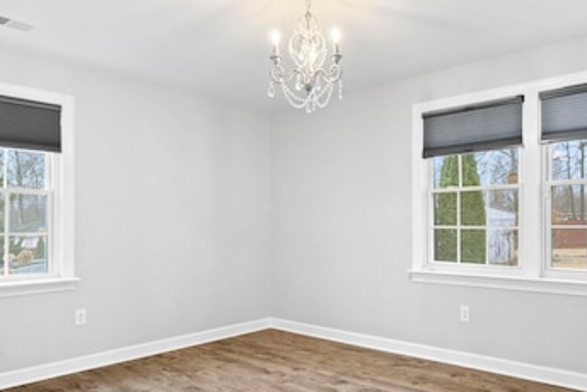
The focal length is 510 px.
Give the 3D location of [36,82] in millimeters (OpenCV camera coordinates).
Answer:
(-1979, -873, 4390)

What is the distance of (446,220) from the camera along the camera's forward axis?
176 inches

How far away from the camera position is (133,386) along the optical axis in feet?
12.9

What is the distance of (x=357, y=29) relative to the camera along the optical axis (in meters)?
3.59

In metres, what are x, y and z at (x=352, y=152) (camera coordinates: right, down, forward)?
(0.61, -0.43, 5.12)

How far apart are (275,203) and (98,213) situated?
6.39ft

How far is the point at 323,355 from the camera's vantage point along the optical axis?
15.0 feet

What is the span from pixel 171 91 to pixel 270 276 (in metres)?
2.26

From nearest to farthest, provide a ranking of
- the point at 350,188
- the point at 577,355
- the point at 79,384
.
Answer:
the point at 577,355 → the point at 79,384 → the point at 350,188

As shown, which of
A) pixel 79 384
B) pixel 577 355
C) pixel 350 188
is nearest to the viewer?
pixel 577 355

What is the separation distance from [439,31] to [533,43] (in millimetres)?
793

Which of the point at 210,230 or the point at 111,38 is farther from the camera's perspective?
the point at 210,230

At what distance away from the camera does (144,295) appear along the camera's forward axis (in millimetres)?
4888

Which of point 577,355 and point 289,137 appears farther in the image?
point 289,137

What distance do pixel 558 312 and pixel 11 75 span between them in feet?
14.9

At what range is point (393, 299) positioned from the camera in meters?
4.65

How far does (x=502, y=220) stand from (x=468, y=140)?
747mm

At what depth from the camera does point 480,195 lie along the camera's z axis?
422 cm

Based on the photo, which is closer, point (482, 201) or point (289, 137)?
point (482, 201)

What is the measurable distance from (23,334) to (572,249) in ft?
14.0

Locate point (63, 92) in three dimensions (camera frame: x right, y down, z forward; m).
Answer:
(-1.84, -0.82, 4.53)

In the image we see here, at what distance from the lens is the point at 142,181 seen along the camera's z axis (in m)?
4.94

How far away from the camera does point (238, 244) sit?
5.63 m
